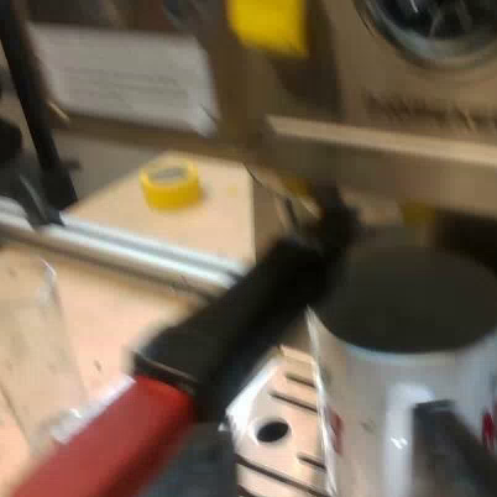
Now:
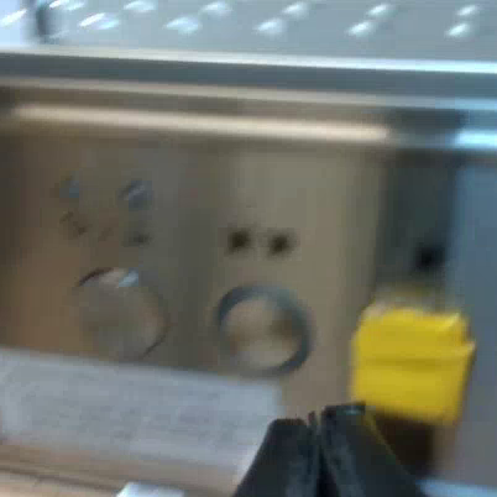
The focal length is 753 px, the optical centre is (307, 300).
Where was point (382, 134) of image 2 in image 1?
out of view
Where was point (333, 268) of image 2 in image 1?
out of view
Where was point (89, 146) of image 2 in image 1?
out of view
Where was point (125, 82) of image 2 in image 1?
out of view
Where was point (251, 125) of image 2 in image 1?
out of view
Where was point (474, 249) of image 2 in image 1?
out of view
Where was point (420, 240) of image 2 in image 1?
out of view
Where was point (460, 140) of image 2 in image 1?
out of view
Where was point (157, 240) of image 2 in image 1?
out of view
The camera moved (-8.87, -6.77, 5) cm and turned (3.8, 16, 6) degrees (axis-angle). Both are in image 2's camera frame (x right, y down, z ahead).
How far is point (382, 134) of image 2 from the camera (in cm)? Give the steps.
Match in image 1: out of view, so can't triangulate
Estimated depth: about 12.5 cm
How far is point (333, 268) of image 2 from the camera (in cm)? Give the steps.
Match in image 1: out of view, so can't triangulate
Estimated depth: about 13.9 cm
